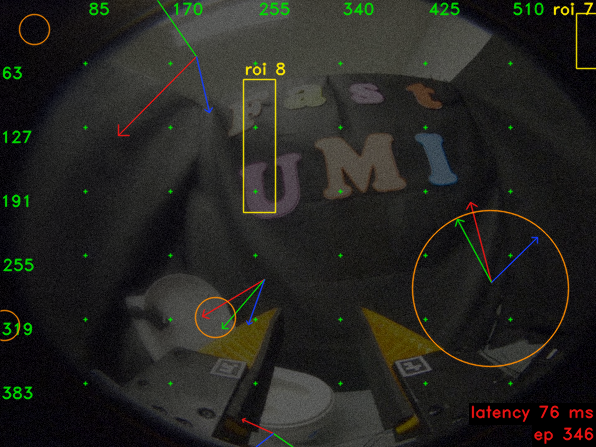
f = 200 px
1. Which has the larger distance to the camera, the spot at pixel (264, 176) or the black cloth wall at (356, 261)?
the spot at pixel (264, 176)
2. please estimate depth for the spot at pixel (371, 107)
773mm
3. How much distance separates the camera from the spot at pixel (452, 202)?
653mm
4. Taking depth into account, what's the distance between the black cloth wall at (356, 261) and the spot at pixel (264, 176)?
550mm
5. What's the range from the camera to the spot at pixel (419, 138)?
706mm
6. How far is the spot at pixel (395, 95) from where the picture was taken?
763mm
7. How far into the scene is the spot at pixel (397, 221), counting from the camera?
697mm
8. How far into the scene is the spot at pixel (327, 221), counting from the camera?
758mm
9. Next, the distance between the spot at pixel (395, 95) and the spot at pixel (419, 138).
348mm
